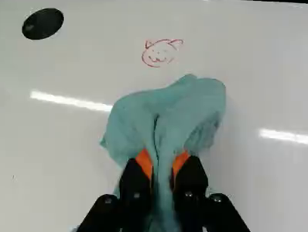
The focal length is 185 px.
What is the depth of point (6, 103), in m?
0.317
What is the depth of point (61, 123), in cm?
29.3
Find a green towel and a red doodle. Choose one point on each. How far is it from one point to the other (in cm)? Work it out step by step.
Green towel: at (173, 113), depth ≈ 15.0 cm
Red doodle: at (161, 53), depth ≈ 33.0 cm
Offset across the image ≈ 11.4 cm
Depth offset = 33.0 - 15.0 = 18.0 cm
Straight-line distance = √(offset across the image² + depth offset²) = √(11.4² + 18.0²) = 21.3 cm
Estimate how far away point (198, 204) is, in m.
0.116
